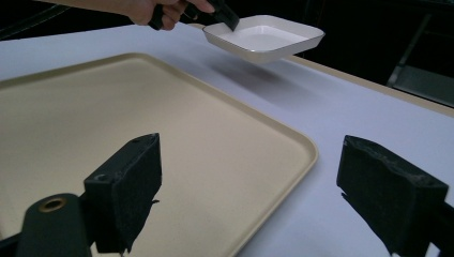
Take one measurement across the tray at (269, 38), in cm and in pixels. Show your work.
Physical size ~ 16.0 cm
Opposite edges: (220, 47), (316, 28)
Size in pixels = sqrt((316 - 220)**2 + (47 - 28)**2) = 98 px
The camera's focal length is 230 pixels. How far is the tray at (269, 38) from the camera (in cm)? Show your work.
Distance = focal length * physical size / size in pixels = 230 * 16.0 / 98 = 37.6 cm
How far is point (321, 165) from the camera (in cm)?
25.4
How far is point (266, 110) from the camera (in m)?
0.333
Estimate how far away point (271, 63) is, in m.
0.471
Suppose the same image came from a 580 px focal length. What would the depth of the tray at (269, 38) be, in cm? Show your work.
Distance = focal length * physical size / size in pixels = 580 * 16.0 / 98 = 94.7 cm
